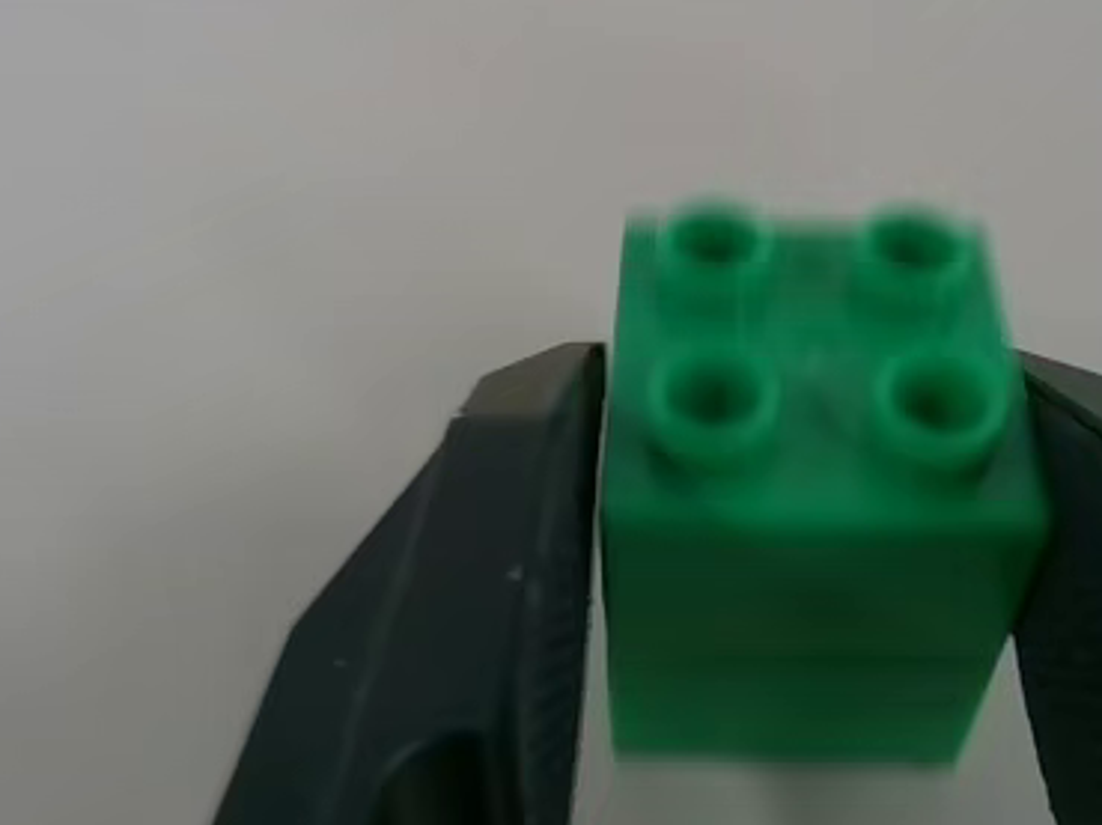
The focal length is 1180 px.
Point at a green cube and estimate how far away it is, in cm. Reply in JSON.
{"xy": [808, 483], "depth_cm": 8.2}
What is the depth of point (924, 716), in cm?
9.0
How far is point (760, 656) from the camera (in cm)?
9.3
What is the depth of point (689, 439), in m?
0.08
